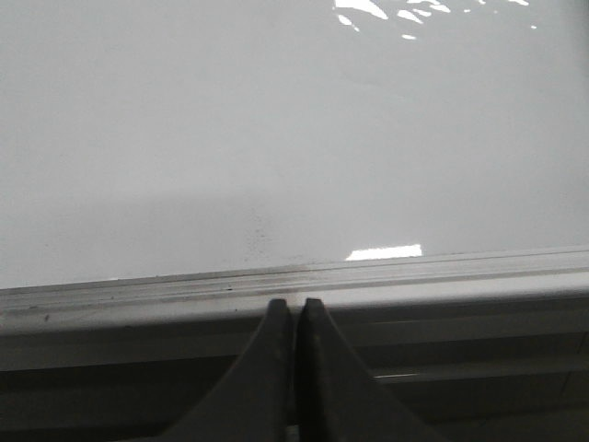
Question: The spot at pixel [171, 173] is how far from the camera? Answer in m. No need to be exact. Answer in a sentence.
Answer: From the viewpoint of this photo, the spot at pixel [171, 173] is 0.20m away.

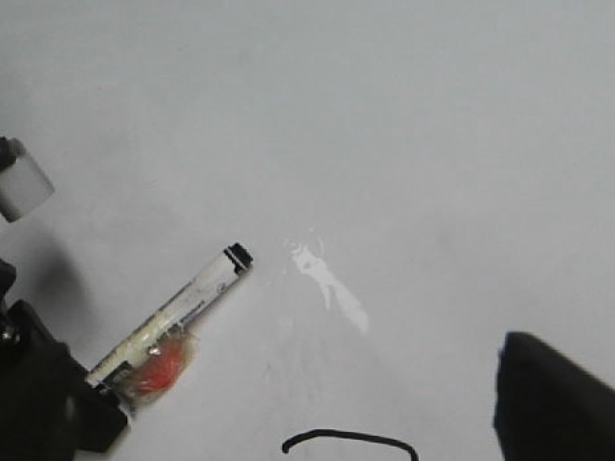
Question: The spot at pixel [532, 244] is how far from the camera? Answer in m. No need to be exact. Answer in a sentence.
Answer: From the viewpoint of this photo, the spot at pixel [532, 244] is 0.28m away.

